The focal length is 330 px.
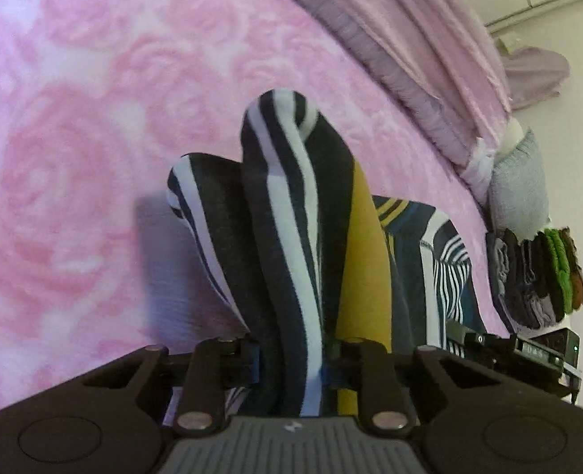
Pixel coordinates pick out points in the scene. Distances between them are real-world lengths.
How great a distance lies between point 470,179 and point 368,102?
21.93 inches

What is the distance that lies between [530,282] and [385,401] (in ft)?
3.421

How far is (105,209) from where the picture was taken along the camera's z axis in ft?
0.510

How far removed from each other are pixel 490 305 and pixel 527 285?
0.156m

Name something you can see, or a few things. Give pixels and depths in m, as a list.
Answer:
- pink bedspread (57,140): 0.141 m
- striped sweater (298,247): 0.113 m

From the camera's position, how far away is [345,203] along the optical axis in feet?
0.456

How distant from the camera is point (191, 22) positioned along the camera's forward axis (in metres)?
0.251

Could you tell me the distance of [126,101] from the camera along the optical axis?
0.602ft

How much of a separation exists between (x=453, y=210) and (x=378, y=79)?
1.209 feet

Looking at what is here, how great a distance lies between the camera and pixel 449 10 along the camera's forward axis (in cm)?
42.4

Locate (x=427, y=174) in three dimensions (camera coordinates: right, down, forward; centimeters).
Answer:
(28.2, -13.1, 64.1)

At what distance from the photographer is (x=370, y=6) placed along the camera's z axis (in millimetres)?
428

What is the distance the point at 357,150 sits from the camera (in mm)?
415

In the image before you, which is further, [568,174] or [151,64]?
[568,174]

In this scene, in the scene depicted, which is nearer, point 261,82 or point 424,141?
point 261,82

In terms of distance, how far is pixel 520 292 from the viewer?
83.9 centimetres

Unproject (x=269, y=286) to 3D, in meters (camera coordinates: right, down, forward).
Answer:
(-0.007, 0.017, 0.113)

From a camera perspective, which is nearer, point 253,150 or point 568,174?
point 253,150
